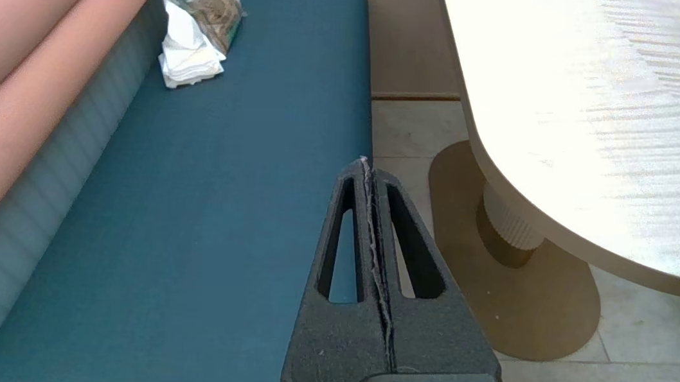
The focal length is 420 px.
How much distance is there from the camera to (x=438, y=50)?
1.546 m

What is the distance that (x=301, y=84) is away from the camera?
95.8 cm

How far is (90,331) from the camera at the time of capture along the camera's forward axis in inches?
22.74

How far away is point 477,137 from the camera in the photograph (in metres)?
0.382

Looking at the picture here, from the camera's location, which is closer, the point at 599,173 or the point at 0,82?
the point at 599,173

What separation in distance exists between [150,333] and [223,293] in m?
0.112

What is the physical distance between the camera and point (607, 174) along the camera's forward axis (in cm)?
34.6

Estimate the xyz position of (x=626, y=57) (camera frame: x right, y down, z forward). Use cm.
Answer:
(30.6, -14.3, 45.3)

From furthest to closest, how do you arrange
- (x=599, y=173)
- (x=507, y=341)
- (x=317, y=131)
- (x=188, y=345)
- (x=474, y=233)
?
1. (x=474, y=233)
2. (x=507, y=341)
3. (x=317, y=131)
4. (x=188, y=345)
5. (x=599, y=173)

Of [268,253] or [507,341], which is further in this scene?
[507,341]

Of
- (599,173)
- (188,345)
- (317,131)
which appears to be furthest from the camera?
(317,131)

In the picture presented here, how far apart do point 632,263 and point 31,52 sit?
0.798 m

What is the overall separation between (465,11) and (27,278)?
763mm

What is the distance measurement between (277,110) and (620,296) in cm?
100.6

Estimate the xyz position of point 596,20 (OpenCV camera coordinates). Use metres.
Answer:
(0.307, -0.205, 0.507)

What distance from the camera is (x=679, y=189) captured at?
13.18 inches

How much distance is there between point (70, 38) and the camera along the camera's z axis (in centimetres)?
68.2

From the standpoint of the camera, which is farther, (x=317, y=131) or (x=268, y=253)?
(x=317, y=131)

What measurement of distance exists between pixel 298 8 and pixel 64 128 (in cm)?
73.4

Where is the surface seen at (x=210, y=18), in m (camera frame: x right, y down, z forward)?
(-0.320, -0.426, 1.014)

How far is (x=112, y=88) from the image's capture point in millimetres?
887

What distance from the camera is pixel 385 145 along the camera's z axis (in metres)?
1.519

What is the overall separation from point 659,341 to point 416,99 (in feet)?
3.608
